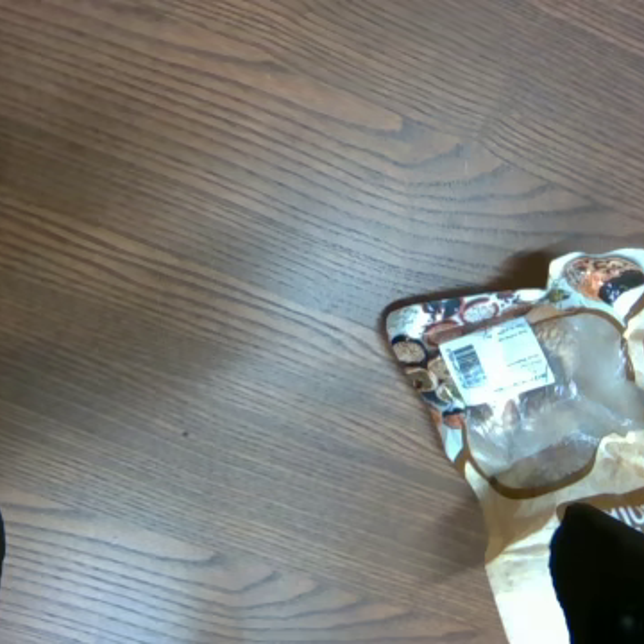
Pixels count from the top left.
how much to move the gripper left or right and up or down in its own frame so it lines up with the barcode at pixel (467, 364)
Right 4.3 in, down 3.5 in.
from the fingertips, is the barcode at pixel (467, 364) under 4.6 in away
Nope.
